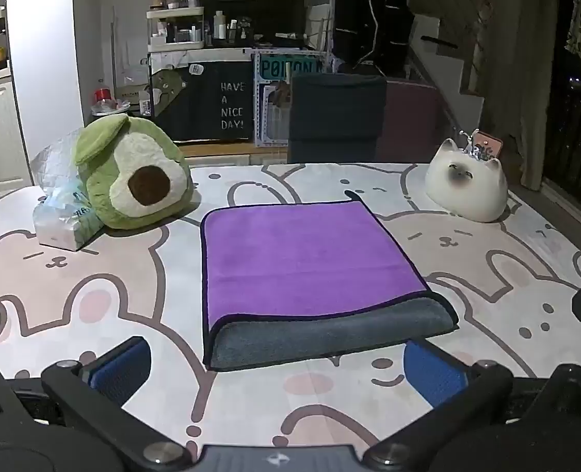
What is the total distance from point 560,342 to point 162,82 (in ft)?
7.35

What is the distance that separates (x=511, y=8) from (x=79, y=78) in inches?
125.66

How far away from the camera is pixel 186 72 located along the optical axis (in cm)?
204.6

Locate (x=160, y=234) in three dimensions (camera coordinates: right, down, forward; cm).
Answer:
(-20.2, -0.3, 57.5)

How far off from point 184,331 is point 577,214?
2.99 metres

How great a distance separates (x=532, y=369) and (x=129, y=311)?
1.625 ft

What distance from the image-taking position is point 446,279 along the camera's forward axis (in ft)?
1.71

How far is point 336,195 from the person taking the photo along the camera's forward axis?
71.5 centimetres

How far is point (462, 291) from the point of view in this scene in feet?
1.63

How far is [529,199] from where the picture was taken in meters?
2.52

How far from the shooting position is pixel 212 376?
36.4cm

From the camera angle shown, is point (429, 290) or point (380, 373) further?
point (429, 290)

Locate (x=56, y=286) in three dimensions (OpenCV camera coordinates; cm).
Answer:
(-31.9, 6.7, 45.4)

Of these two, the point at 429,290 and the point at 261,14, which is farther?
the point at 261,14

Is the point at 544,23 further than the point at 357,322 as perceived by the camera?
Yes

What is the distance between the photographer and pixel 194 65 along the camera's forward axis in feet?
6.65

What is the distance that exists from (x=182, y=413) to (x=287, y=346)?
0.13m

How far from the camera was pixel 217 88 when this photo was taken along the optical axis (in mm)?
2123

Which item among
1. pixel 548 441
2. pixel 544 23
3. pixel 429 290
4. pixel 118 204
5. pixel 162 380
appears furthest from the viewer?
pixel 544 23

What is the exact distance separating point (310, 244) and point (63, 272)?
365 mm

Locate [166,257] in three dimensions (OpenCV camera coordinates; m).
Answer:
(-0.175, 0.029, 0.529)

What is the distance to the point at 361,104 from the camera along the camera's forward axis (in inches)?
55.31

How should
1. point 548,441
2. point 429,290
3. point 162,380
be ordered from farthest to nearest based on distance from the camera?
1. point 429,290
2. point 162,380
3. point 548,441
